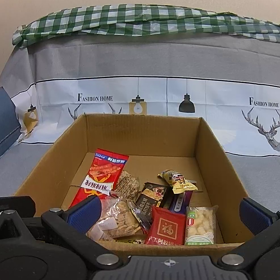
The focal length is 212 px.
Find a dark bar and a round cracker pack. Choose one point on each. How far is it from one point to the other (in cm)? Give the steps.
Dark bar: at (151, 198), depth ~ 34.8 cm
Round cracker pack: at (127, 185), depth ~ 36.5 cm
Difference across the image ~ 4.8 cm
Depth difference = 36.5 - 34.8 = 1.7 cm
Total distance = sqrt(difference across the image**2 + depth difference**2) = sqrt(4.8**2 + 1.7**2) = 5.1 cm
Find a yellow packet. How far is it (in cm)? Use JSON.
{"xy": [178, 182], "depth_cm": 34.4}
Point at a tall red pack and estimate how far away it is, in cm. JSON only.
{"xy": [100, 178], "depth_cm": 34.9}
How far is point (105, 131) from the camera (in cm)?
47.3
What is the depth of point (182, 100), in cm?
71.3
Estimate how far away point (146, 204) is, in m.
0.330
